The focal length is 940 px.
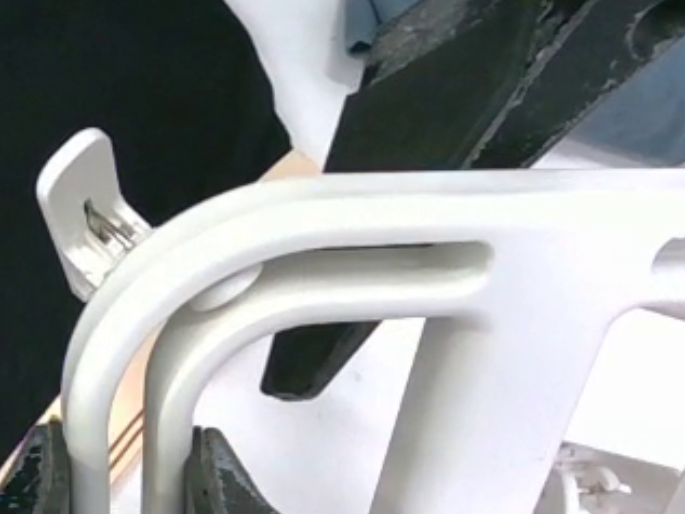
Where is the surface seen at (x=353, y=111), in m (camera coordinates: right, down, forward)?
(0.001, -0.027, 0.179)

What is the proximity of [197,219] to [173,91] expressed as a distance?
212 millimetres

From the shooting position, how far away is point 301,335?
160 mm

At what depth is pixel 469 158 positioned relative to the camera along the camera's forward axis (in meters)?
0.145

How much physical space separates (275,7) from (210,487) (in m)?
0.260

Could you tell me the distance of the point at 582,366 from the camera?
14.5 centimetres

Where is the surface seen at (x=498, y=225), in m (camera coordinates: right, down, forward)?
(0.019, -0.004, 0.129)

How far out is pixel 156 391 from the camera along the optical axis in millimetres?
126

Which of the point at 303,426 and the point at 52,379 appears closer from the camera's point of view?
the point at 52,379

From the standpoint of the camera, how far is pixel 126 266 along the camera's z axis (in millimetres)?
118

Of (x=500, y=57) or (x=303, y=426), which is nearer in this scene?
(x=500, y=57)

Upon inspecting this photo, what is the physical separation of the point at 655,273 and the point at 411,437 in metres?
0.042

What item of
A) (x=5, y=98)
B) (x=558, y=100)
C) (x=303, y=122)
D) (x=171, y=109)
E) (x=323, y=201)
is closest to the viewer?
(x=323, y=201)

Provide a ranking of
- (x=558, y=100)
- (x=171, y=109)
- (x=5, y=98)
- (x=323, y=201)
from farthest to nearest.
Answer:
(x=171, y=109), (x=5, y=98), (x=558, y=100), (x=323, y=201)

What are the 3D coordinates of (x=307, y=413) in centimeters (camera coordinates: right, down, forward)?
(-1.3, 5.6, 33.8)

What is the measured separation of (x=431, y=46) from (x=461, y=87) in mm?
17

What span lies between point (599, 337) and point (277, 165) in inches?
8.15

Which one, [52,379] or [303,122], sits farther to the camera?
[303,122]

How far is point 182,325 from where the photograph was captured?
12.4 cm

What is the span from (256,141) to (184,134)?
0.025 meters

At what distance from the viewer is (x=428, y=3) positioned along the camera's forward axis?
17.6cm

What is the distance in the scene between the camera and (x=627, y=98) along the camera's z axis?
0.368 metres

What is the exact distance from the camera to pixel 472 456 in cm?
14.8
